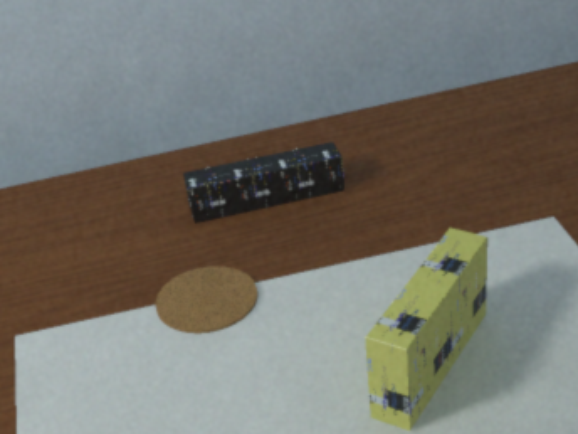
The box at (427, 328) sits thirty-one inches from the camera.
The spot at (315, 192) sits forty-four inches from the camera.
The spot at (291, 101) sits fifty-three inches from the camera.
The spot at (320, 49) sits fifty-two inches from the camera.
The spot at (145, 212) sits forty-five inches from the camera.
The spot at (212, 280) sits forty inches from the camera.
Looking through the camera, the spot at (395, 414) is about thirty-two inches away.
Seen from the camera, the spot at (168, 195) lies at a depth of forty-six inches.
